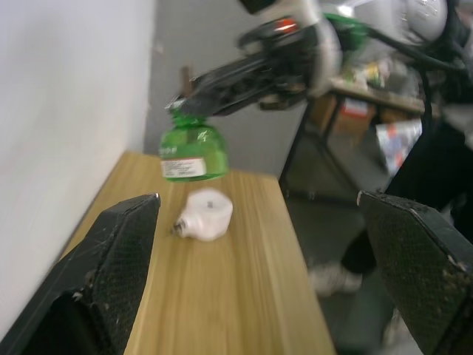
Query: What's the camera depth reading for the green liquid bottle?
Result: 19.9 centimeters
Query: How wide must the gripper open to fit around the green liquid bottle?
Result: 4.5 centimeters
